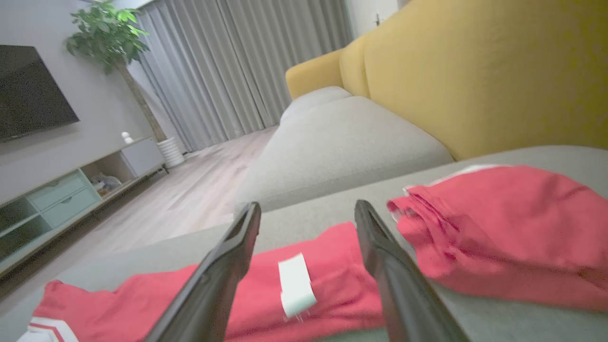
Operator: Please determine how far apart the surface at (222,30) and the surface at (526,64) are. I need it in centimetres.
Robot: 365.0 cm
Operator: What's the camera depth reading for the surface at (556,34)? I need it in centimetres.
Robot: 35.0 cm
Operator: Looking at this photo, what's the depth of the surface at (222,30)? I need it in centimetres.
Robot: 309.3 cm
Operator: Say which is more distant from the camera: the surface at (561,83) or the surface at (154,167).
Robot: the surface at (154,167)
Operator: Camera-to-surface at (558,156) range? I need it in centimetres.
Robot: 31.5 cm
